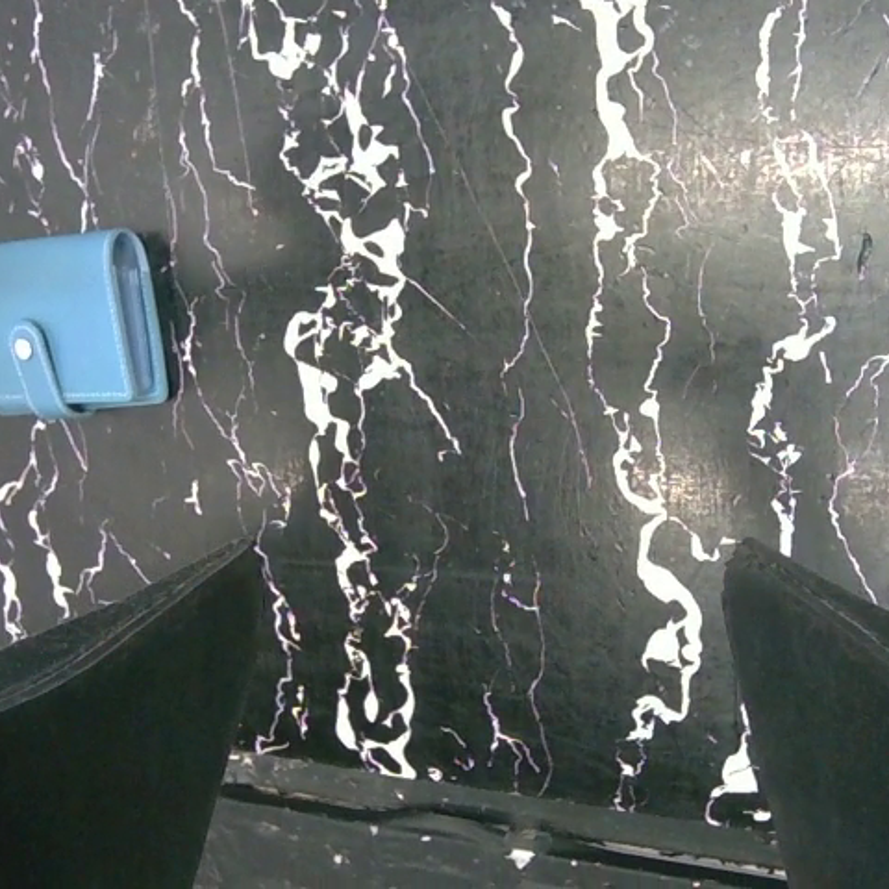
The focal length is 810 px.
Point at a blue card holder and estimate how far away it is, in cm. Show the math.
Pixel: (50, 323)
Endpoints: (36, 239), (63, 416)
Span in pixels = √((63 − 36)² + (416 − 239)²) = 179 px
Real span ≈ 7.8 cm
Depth = focal length × real span ÷ span in pixels = 810 × 7.8 ÷ 179 = 35.3 cm
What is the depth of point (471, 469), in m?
0.332
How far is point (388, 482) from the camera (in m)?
0.344
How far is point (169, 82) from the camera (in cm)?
33.3
